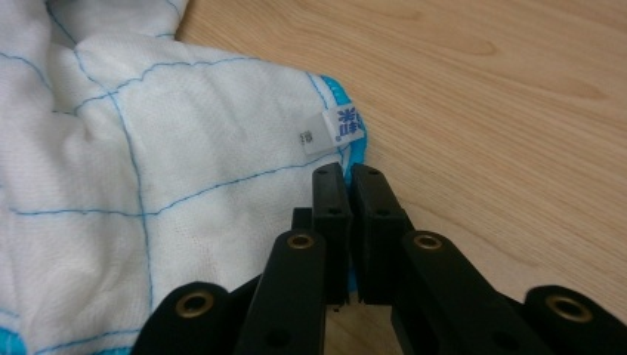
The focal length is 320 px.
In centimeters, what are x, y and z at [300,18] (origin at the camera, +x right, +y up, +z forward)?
(-0.6, 8.3, 16.7)

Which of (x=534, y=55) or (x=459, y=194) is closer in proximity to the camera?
(x=459, y=194)

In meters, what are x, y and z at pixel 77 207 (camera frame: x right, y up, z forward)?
(-0.065, -0.008, 0.088)

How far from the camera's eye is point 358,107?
0.462ft

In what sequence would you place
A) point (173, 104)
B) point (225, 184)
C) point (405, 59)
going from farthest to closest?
point (405, 59), point (173, 104), point (225, 184)

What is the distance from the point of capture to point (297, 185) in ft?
0.35

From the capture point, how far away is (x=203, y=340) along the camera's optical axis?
0.05 meters

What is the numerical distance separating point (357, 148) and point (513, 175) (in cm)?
6.6

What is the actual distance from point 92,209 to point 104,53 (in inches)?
2.68

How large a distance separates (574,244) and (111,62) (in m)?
0.18

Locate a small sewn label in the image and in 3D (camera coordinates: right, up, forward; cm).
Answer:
(333, 127), at (0.7, 1.6, 10.8)

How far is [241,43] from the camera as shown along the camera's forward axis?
0.16 meters

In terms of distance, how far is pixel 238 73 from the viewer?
5.10 inches

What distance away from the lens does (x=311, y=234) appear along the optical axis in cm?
7.3

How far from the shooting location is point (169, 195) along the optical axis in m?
0.10

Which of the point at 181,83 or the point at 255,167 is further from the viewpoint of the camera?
the point at 181,83

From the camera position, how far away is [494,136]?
0.14 m

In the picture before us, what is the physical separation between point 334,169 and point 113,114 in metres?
0.09
